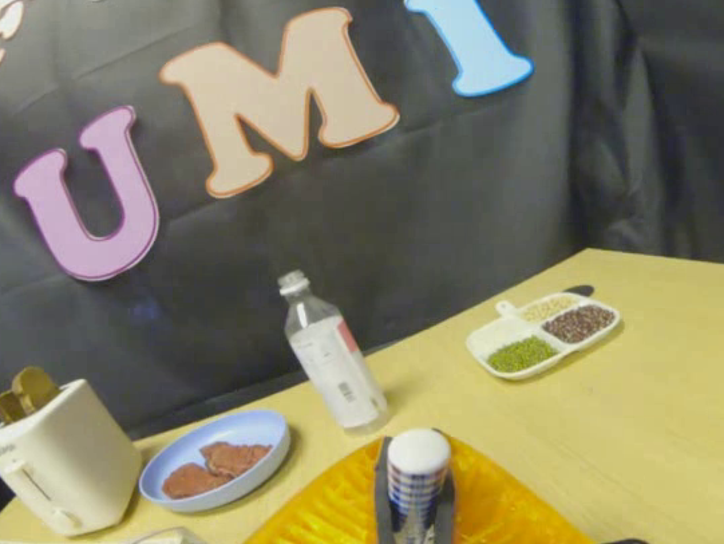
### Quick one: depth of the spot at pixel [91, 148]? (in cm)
~66.8 centimetres

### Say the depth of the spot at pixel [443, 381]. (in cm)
~47.5 centimetres

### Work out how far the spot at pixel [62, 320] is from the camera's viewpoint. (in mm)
~703 millimetres

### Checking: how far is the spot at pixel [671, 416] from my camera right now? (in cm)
~24.9 centimetres

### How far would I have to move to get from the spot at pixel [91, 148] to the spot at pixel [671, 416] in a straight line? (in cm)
~92.6 centimetres

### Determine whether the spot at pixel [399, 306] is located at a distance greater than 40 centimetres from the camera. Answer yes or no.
yes

